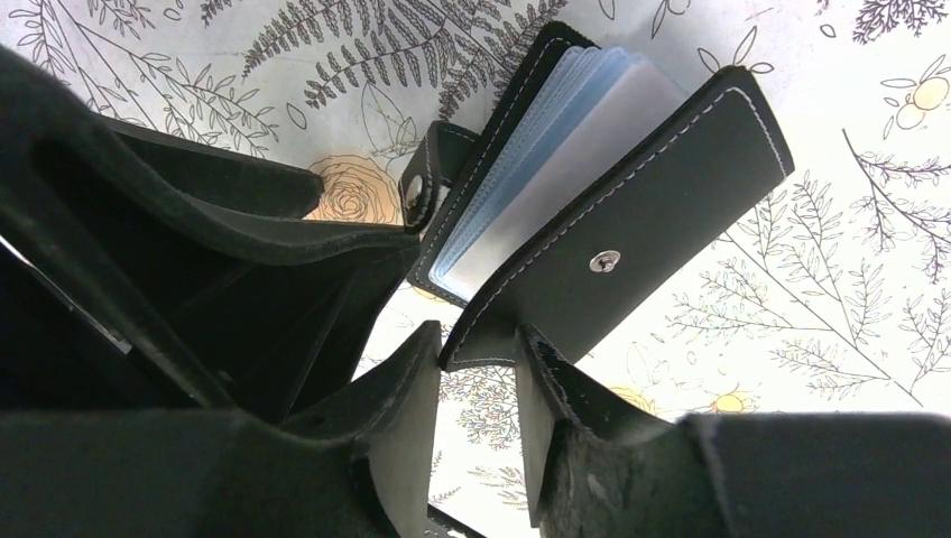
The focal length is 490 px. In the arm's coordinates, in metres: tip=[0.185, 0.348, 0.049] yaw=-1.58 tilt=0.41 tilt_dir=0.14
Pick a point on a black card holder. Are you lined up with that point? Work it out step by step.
Black card holder: at (682, 187)
Where the gripper would land: (477, 334)
Gap right in the picture ≈ 0.053 m
Gap up in the picture ≈ 0.047 m
Picture right, in the arm's axes = (cos(yaw), sin(yaw)) = (cos(-1.58), sin(-1.58)) = (-0.009, -1.000)
Picture up, in the arm's axes = (-sin(yaw), cos(yaw)) = (1.000, -0.009)
Move = gap right * picture right + gap up * picture up = 0.053 * (-0.009, -1.000) + 0.047 * (1.000, -0.009) = (0.047, -0.053) m
Target = tip + move = (0.185, 0.348) + (0.047, -0.053) = (0.232, 0.295) m
Length of the move = sqrt(0.047^2 + (-0.053)^2) = 0.071 m
Lined up (within 0.02 m)? 0.071 >= 0.02, so no
